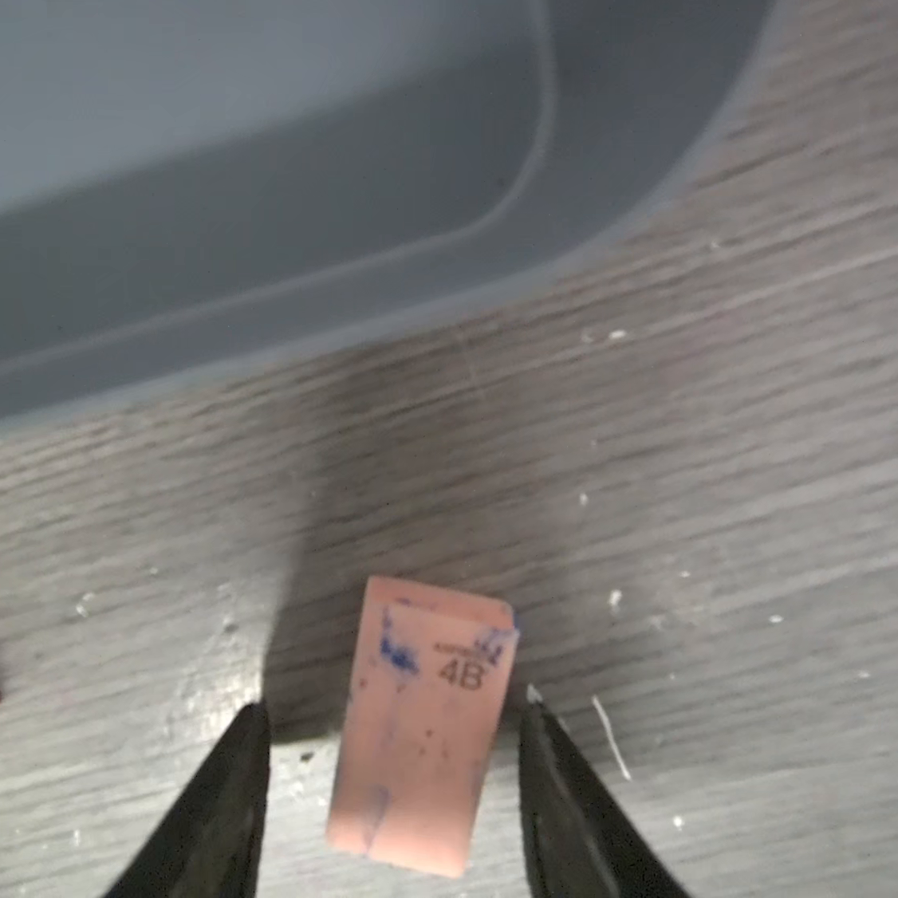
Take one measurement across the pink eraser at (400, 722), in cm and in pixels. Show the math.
Real span ≈ 2.3 cm
Opposite edges: (347, 711), (491, 741)
Span in pixels = sqrt((491 - 347)^2 + (741 - 711)^2) = 147 px
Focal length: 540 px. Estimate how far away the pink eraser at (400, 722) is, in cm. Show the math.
Depth = focal length * real span / span in pixels = 540 * 2.3 / 147 = 8.4 cm
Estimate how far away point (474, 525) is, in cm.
9.1
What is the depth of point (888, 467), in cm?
8.5
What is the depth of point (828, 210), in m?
0.080
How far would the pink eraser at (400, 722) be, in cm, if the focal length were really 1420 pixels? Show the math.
Depth = focal length * real span / span in pixels = 1420 * 2.3 / 147 = 22.2 cm
